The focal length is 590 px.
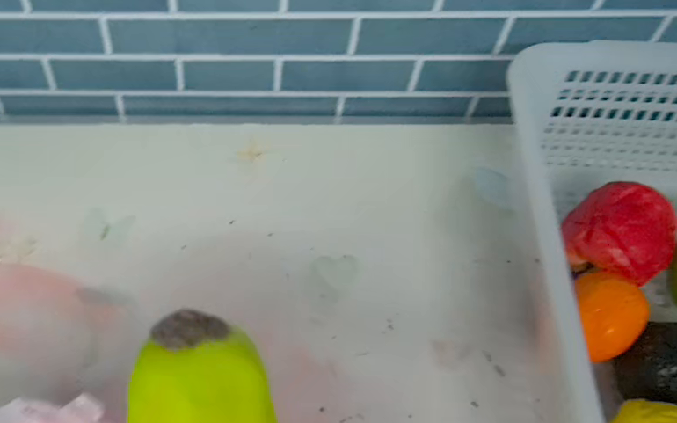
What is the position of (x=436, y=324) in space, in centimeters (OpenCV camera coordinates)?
(7.1, 8.4, 49.1)

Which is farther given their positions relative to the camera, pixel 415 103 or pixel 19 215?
pixel 415 103

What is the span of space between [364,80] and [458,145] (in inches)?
4.34

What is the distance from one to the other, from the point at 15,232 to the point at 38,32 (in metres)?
0.17

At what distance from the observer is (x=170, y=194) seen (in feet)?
1.73

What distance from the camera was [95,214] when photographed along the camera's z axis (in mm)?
501

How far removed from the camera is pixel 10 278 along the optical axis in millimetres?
446

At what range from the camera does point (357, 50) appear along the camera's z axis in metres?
0.56

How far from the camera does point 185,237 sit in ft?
1.65

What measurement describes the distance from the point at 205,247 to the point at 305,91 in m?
0.18

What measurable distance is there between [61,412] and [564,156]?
1.635 ft

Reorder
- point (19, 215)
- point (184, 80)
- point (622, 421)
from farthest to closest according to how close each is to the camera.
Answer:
1. point (184, 80)
2. point (19, 215)
3. point (622, 421)

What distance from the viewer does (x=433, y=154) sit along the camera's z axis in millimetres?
607

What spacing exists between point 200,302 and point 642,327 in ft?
1.00

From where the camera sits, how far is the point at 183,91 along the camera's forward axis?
577 millimetres

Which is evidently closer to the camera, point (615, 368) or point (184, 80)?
point (615, 368)

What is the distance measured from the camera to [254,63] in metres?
0.56

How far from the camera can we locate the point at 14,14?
493mm

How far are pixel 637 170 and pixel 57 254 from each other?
50.4 cm

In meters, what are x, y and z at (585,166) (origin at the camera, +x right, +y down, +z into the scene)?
(0.201, -0.032, 0.585)

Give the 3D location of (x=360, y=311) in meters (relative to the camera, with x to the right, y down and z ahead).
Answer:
(0.013, 0.076, 0.487)

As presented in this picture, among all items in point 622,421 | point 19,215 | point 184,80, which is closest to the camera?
point 622,421
